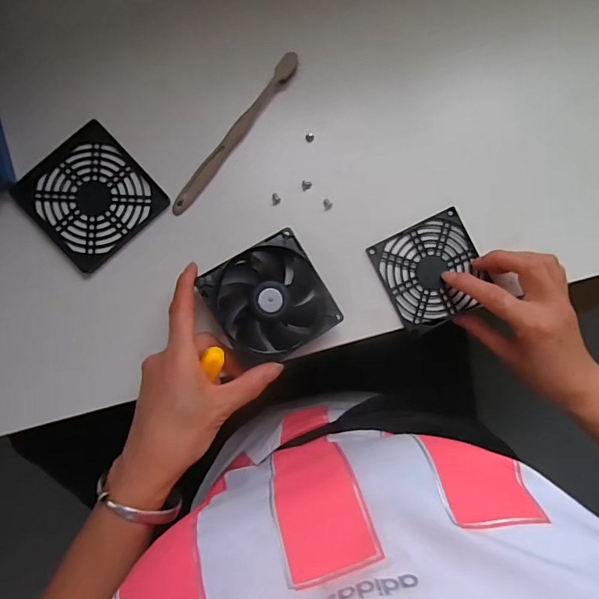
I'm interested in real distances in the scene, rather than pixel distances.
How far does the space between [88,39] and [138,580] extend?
422 millimetres

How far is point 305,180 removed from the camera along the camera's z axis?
383mm

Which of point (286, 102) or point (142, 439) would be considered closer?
point (142, 439)

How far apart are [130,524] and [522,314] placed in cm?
33.4

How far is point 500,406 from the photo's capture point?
610 millimetres

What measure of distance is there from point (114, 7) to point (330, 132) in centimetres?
21.7

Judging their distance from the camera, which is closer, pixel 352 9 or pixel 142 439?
pixel 142 439

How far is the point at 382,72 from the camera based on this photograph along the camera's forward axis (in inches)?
15.95

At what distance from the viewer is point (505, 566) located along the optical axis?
20.8 centimetres

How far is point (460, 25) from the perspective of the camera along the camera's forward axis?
417 mm

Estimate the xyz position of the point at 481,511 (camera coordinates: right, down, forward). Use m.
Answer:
(0.100, 0.117, 0.234)

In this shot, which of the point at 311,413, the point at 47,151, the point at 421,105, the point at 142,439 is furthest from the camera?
the point at 311,413

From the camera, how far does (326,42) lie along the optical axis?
39.7 centimetres

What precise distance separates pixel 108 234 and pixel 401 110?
0.975ft

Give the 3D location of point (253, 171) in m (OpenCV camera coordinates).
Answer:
(-0.041, -0.115, 0.381)

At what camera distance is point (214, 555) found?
0.244m

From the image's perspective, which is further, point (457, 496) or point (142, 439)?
point (142, 439)

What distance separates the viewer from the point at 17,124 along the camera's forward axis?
1.216 ft

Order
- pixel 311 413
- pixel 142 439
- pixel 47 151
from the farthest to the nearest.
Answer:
pixel 311 413, pixel 47 151, pixel 142 439

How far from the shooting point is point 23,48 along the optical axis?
366mm

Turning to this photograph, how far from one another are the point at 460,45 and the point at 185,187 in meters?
0.303

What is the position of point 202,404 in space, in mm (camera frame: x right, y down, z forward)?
(-70, 76, 308)

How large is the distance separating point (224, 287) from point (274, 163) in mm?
121
